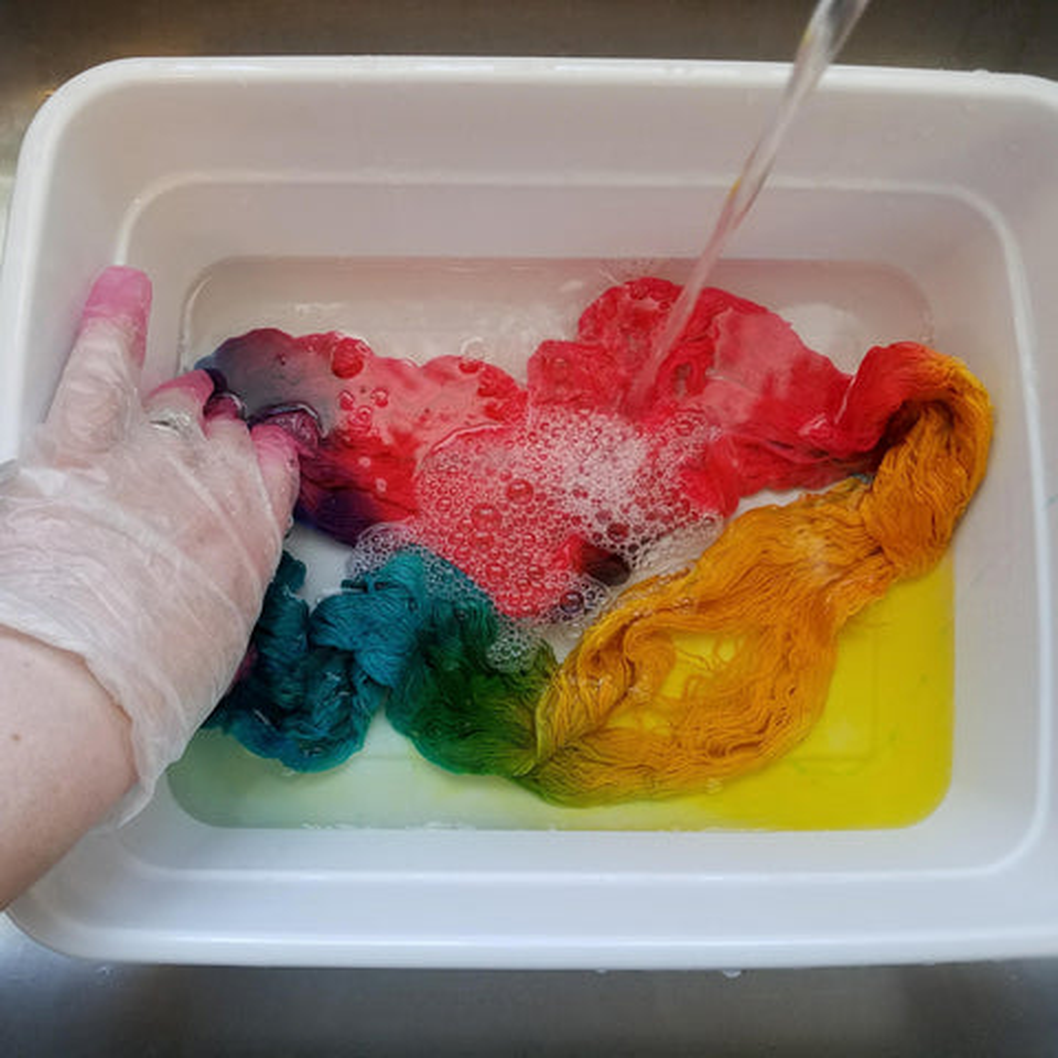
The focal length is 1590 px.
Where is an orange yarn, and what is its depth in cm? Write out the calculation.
Location: (765, 605)
Edges: (549, 799), (986, 393)
Span in the image = √((986 - 549)² + (799 - 393)²) = 596 px
Physical span ≈ 22.0 cm
Depth = focal length × physical span / span in the image = 1590 × 22.0 / 596 = 58.7 cm
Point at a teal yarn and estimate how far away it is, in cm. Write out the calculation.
Location: (389, 666)
Edges: (247, 666), (547, 675)
Span in the image = √((547 - 247)² + (675 - 666)²) = 300 px
Physical span ≈ 10.9 cm
Depth = focal length × physical span / span in the image = 1590 × 10.9 / 300 = 57.8 cm
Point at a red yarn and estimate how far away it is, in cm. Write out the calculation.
Location: (560, 437)
Edges: (256, 411), (891, 404)
Span in the image = √((891 - 256)² + (411 - 404)²) = 635 px
Physical span ≈ 23.9 cm
Depth = focal length × physical span / span in the image = 1590 × 23.9 / 635 = 59.8 cm
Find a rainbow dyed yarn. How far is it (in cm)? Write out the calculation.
Location: (585, 532)
Edges: (267, 605), (981, 466)
Span in the image = √((981 - 267)² + (605 - 466)²) = 727 px
Physical span ≈ 27.1 cm
Depth = focal length × physical span / span in the image = 1590 × 27.1 / 727 = 59.3 cm
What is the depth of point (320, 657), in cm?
57.6
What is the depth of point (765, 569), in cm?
59.2
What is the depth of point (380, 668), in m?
0.57
